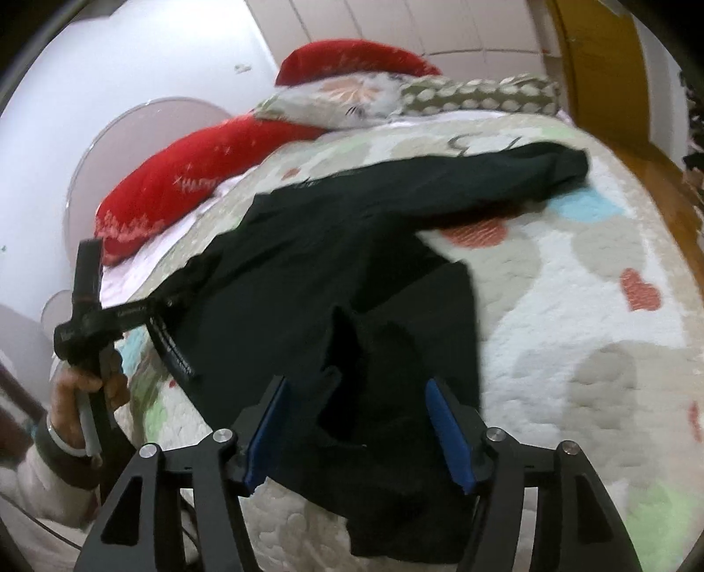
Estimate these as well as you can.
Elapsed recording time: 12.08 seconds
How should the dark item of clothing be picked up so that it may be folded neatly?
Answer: Gently, by its edges, keeping it flat.
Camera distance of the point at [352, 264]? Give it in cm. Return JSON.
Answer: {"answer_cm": 20.4}
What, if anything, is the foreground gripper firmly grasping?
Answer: Nothing; its jaws are open.
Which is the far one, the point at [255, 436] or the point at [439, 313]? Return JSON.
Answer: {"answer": "point at [439, 313]"}
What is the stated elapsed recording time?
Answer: 12.08 seconds
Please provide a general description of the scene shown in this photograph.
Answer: A black garment is spread out on a bed covered with a pale, patterned quilt, with red and patterned pillows towards the far end. A pair of open jaws with blue pads appears in the foreground. At the left, a person's hand holds a black device.
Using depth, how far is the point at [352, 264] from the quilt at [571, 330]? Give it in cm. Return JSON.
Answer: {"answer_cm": 16.3}
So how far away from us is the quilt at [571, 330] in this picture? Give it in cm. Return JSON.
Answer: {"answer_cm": 12.7}
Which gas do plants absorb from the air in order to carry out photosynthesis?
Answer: Plants absorb carbon dioxide from the air for photosynthesis.
